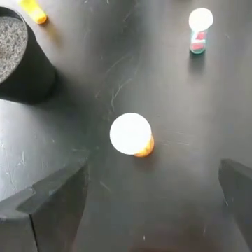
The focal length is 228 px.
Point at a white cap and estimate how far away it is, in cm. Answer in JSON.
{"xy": [132, 134], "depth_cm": 25.3}
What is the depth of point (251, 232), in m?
0.08
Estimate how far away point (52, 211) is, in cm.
6.9
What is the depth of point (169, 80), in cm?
33.4
